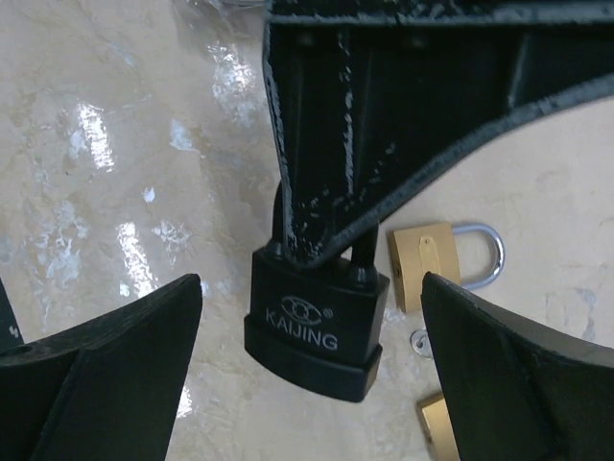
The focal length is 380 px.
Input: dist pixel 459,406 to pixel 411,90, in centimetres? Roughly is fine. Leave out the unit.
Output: 9
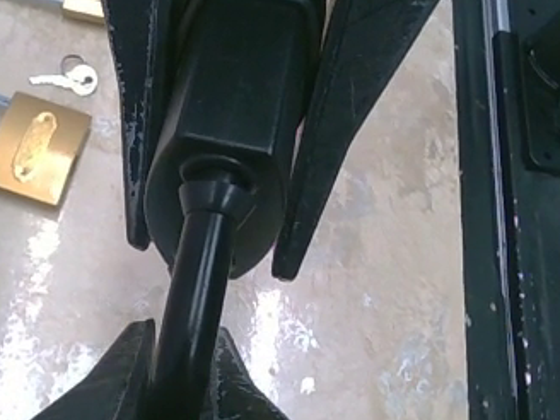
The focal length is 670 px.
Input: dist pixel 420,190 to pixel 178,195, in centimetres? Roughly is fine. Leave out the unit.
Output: 39
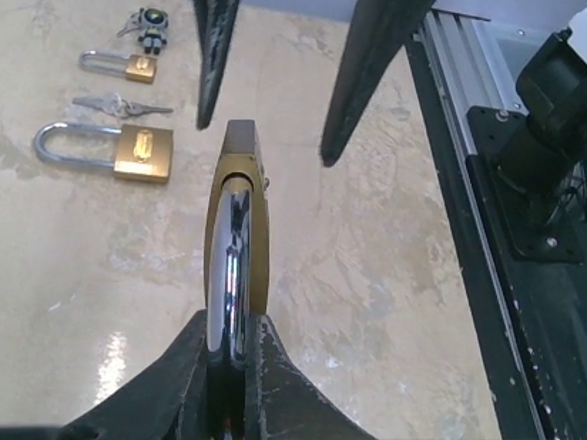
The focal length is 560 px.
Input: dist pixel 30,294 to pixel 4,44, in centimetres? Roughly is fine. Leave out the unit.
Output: 29
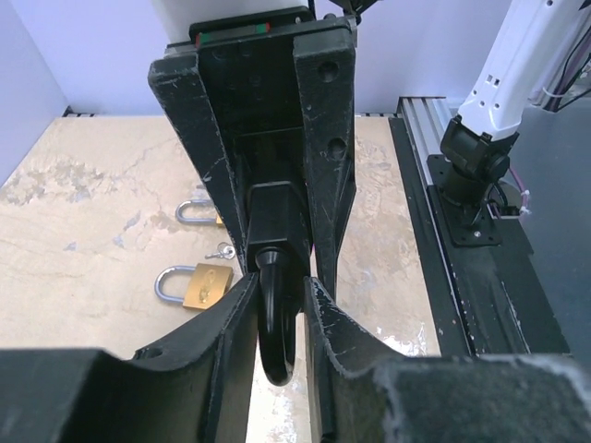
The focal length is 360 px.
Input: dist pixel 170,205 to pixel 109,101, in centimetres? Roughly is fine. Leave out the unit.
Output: 38
